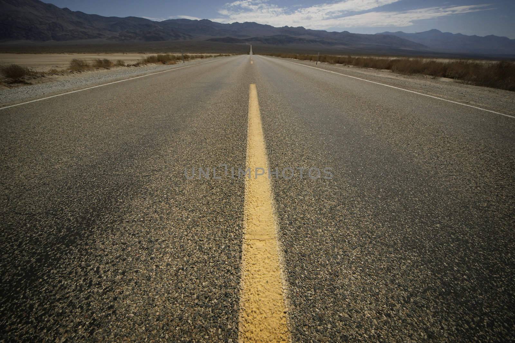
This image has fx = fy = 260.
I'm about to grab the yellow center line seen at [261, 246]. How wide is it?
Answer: 0.103 m
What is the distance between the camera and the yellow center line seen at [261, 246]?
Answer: 0.760 m
